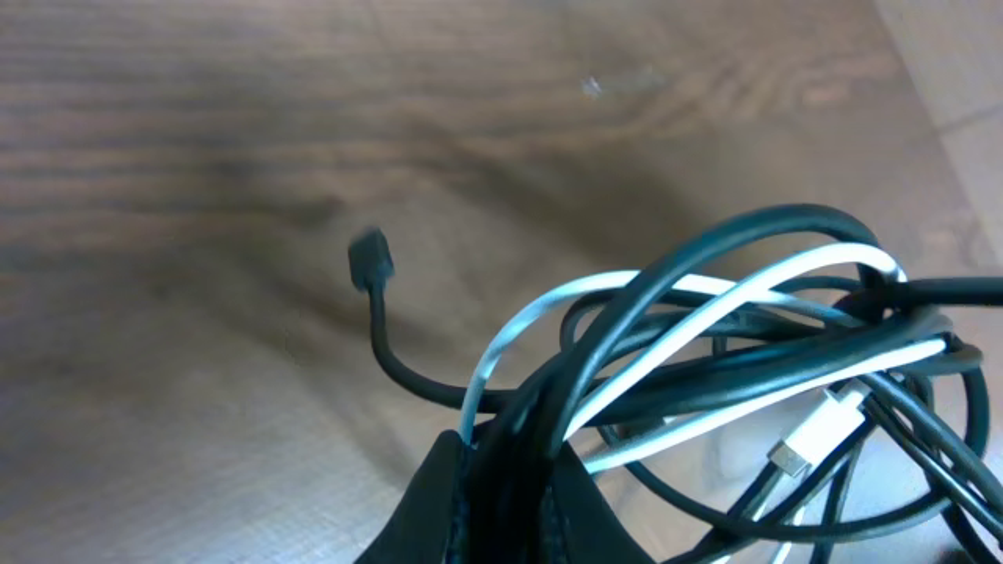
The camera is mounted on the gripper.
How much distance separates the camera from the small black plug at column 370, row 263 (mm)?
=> It's 230 mm away.
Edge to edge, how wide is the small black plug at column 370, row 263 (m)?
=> Around 0.018 m, I'd say.
